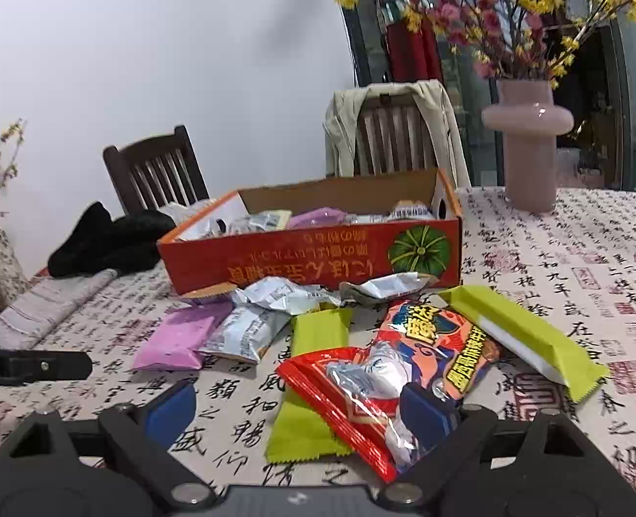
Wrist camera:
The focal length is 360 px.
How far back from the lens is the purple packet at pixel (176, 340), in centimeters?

28.9 centimeters

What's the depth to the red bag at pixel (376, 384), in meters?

0.190 meters

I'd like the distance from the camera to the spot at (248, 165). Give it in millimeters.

1805 millimeters

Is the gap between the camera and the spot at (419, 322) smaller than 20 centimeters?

no

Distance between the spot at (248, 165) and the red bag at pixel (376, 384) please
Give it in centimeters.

175.0 centimeters

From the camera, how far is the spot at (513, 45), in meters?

0.398 meters

